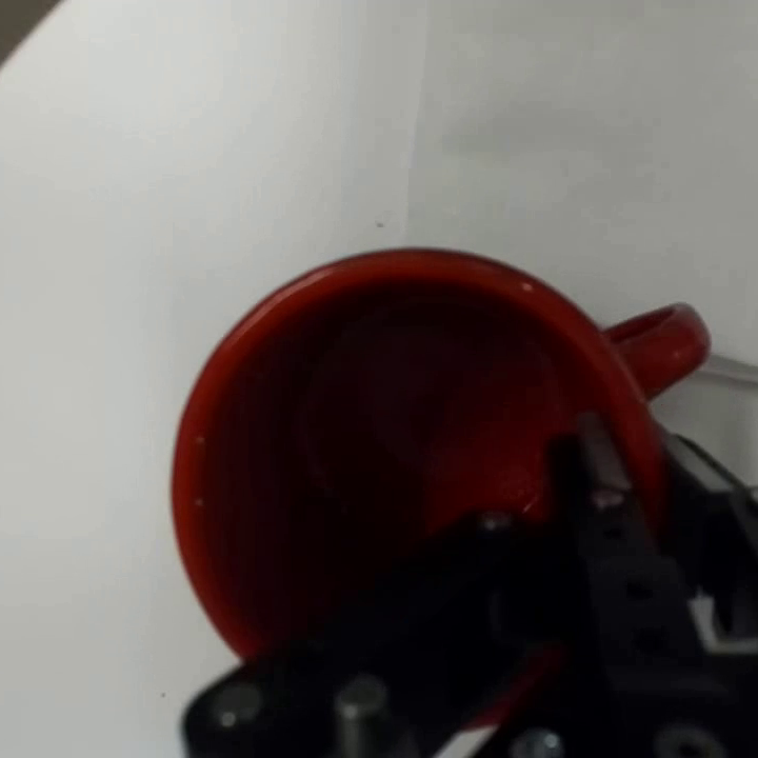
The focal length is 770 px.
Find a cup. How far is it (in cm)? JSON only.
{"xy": [372, 442], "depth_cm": 20.6}
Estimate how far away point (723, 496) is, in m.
0.129
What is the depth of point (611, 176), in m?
0.222
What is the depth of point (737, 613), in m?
0.113
